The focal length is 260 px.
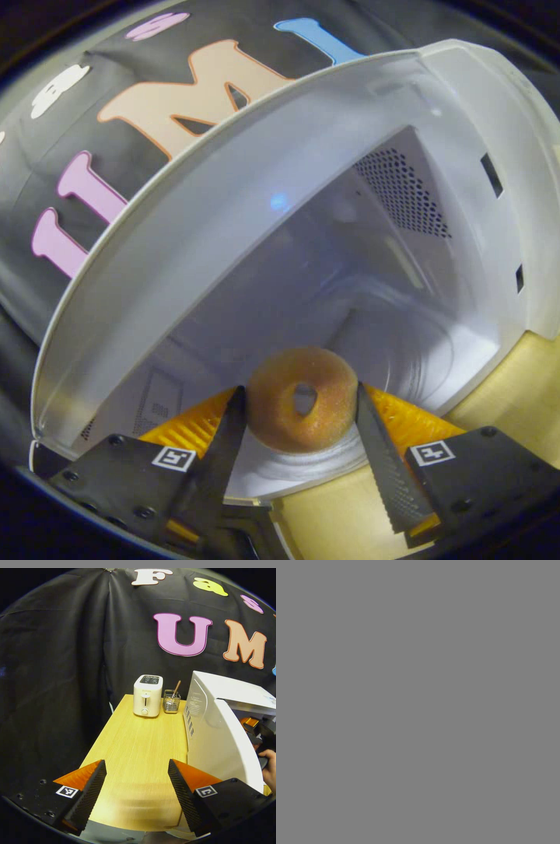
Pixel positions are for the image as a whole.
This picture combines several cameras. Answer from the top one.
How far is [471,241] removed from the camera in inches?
3.55

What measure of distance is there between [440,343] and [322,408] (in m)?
0.13

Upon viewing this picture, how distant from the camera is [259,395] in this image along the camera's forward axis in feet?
0.40

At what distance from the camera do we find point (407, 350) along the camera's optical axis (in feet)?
0.63

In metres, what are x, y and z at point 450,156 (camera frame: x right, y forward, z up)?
(0.063, 0.065, 0.054)

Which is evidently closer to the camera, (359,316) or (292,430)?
(292,430)

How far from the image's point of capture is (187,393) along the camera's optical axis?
0.26 m

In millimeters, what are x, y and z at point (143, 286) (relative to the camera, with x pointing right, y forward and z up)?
(-35, 56, -2)

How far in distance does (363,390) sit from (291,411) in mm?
42

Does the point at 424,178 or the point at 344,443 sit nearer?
the point at 424,178

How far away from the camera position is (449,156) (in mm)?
65

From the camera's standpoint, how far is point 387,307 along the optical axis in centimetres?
24.8

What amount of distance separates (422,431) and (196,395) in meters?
0.27

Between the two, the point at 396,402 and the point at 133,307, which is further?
the point at 396,402

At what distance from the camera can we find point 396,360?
0.630 ft

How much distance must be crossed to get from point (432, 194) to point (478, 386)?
0.651ft

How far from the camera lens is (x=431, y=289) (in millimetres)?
178
